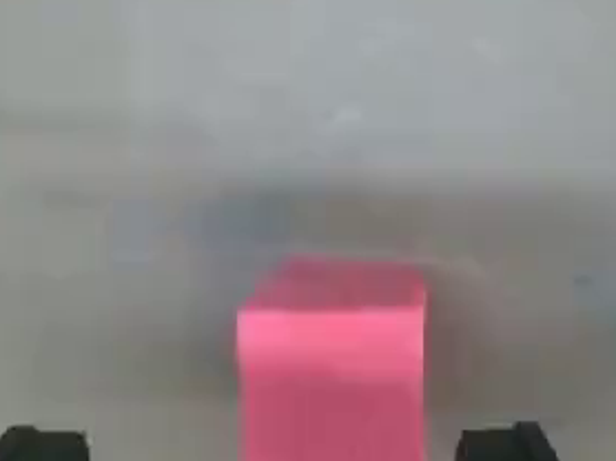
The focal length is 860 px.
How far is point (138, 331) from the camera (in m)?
0.40
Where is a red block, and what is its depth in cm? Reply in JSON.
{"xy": [331, 371], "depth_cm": 27.1}
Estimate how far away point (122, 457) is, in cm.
40.4
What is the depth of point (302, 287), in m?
0.32
